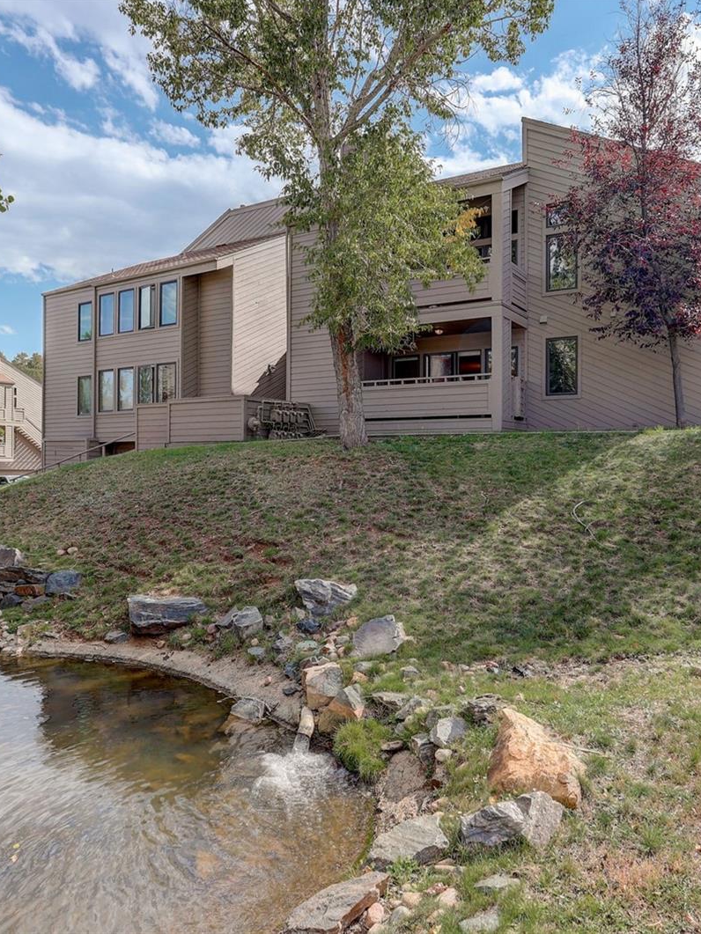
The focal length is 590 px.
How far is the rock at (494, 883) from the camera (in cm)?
378.5
